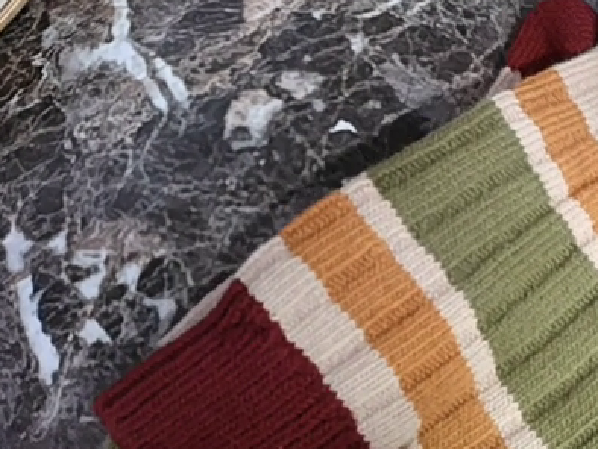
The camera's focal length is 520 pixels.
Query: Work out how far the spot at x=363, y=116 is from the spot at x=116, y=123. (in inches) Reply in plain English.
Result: Roughly 2.4 inches in a straight line.
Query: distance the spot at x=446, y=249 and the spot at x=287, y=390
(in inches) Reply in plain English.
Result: Looks like 1.7 inches.
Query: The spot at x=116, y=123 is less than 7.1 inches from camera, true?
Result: yes
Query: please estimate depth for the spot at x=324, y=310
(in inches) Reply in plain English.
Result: I'd say 4.1 inches.
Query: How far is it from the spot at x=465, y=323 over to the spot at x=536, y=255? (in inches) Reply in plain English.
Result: Looks like 0.9 inches.
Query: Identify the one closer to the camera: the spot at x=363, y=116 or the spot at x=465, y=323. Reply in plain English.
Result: The spot at x=465, y=323 is the nearer one.
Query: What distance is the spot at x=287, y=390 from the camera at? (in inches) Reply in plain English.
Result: It's roughly 4.0 inches from the lens.
